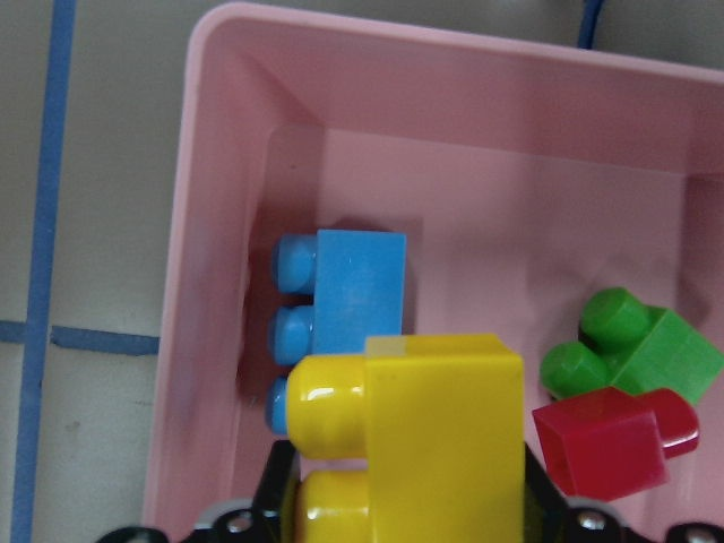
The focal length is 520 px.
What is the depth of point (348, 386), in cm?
13.4
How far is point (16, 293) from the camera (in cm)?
25.5
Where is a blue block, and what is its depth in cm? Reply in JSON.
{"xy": [351, 270], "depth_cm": 22.8}
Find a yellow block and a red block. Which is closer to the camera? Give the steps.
Yellow block: pixel (428, 406), depth ≈ 12.5 cm
Red block: pixel (606, 440), depth ≈ 20.3 cm
Compare the depths: 12.5 < 20.3
Answer: yellow block
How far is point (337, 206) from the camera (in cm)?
25.8
